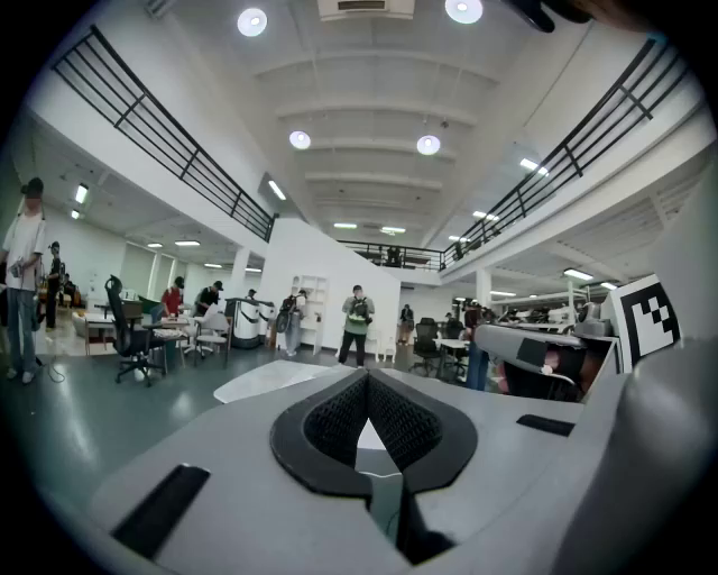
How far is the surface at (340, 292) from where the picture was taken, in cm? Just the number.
414.3

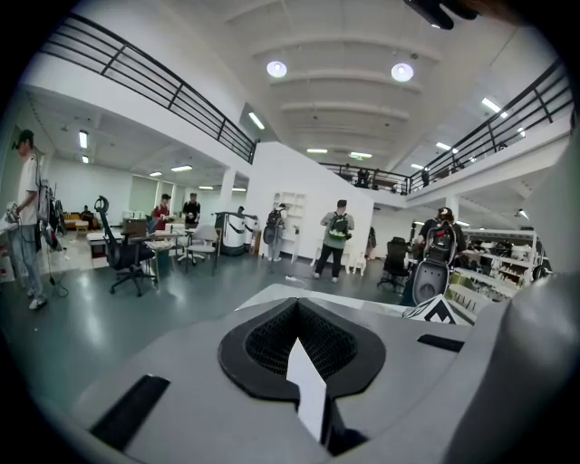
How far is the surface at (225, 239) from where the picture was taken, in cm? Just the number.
298.4

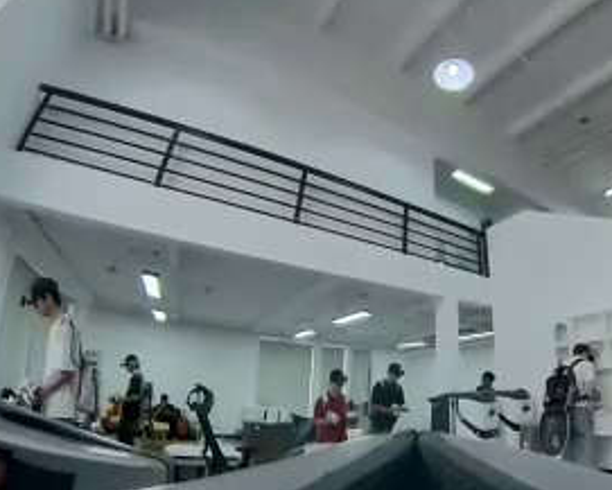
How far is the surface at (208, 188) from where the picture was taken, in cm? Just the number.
374.5

